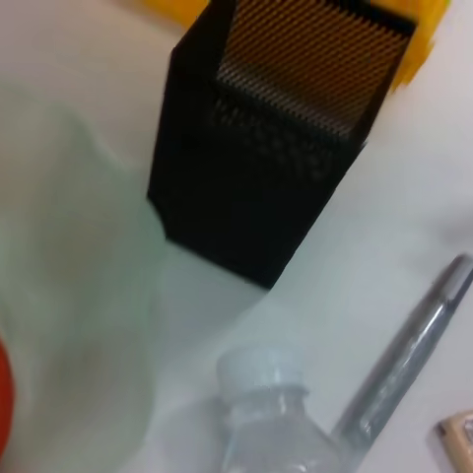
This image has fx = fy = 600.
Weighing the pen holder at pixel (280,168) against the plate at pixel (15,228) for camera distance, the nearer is the pen holder.
